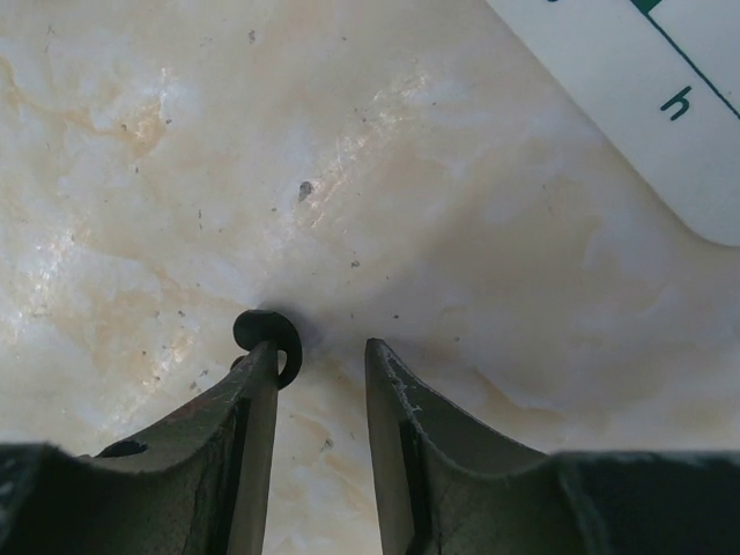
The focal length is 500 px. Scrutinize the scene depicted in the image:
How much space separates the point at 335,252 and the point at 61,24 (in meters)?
0.112

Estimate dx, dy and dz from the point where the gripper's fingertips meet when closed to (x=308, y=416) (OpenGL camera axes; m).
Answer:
(-0.006, -0.025, -0.017)

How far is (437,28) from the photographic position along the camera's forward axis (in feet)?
0.405

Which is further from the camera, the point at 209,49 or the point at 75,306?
the point at 75,306

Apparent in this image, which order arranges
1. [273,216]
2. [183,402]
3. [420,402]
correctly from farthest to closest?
[183,402] → [273,216] → [420,402]

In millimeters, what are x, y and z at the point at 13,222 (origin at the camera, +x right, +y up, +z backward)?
(-133, 20, -176)

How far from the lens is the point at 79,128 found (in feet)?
0.517

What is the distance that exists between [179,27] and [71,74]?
44 mm

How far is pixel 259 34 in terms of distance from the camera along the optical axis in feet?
0.441

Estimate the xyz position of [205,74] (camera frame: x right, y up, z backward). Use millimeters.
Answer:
(-48, 59, -142)

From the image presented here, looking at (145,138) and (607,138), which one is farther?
(145,138)

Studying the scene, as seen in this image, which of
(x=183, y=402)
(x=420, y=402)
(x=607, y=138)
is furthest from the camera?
(x=183, y=402)

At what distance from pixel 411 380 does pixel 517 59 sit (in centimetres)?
8.0

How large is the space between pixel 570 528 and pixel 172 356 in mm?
164

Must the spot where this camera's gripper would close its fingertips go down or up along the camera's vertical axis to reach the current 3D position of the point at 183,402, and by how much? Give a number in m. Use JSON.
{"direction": "down", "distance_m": 0.024}

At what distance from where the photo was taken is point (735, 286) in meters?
0.123

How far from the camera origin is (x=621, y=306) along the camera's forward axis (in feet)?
0.429

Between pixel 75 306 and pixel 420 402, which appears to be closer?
pixel 420 402

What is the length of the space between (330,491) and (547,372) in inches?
3.34

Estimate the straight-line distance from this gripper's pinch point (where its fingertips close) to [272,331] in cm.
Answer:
1.9

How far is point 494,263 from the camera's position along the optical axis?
13.6cm

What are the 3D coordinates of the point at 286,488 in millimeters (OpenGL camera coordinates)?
(-30, -76, -177)

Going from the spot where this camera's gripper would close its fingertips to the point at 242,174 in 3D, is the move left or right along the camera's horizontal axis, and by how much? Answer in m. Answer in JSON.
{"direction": "left", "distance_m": 0.024}

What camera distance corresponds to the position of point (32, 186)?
0.169 metres

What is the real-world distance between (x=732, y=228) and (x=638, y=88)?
0.039 metres

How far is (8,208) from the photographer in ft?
0.574

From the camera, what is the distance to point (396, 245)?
14.2 cm
